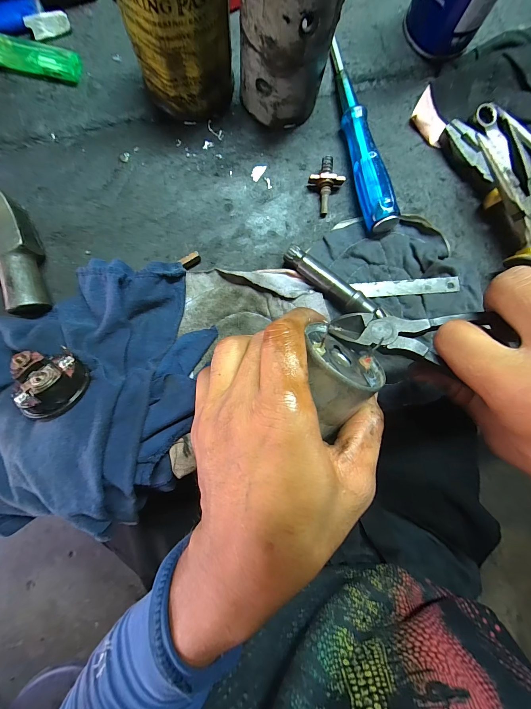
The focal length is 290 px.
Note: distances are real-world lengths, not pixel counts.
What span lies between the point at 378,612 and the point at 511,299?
302 mm

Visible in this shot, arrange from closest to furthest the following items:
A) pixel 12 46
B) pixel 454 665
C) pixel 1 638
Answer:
pixel 454 665 → pixel 12 46 → pixel 1 638

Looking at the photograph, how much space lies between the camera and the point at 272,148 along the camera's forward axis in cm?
25.1

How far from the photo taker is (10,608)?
97.1 centimetres

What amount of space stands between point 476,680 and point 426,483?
9.16 inches

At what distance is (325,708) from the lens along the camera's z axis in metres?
0.190

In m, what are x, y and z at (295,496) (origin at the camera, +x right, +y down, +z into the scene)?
(0.013, 0.060, 0.120)

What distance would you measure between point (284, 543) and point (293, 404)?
59 mm

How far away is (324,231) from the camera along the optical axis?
0.816 feet

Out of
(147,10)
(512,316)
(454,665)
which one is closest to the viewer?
(512,316)

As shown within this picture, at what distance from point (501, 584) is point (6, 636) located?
1740 millimetres

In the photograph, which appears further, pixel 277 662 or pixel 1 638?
pixel 1 638

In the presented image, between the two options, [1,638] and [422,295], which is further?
[1,638]

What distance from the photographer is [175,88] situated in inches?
8.67

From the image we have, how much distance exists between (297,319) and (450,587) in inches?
16.13

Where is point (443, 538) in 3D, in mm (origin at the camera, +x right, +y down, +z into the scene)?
(241, 249, 388)

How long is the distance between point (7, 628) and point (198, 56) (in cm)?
160.0

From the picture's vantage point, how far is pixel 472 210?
0.253 meters

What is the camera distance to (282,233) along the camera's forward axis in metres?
0.247

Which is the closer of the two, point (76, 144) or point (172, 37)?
point (172, 37)

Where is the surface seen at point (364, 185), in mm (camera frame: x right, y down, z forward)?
(81, -139, 235)

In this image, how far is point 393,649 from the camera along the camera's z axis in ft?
0.735

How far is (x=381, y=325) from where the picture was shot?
0.164m
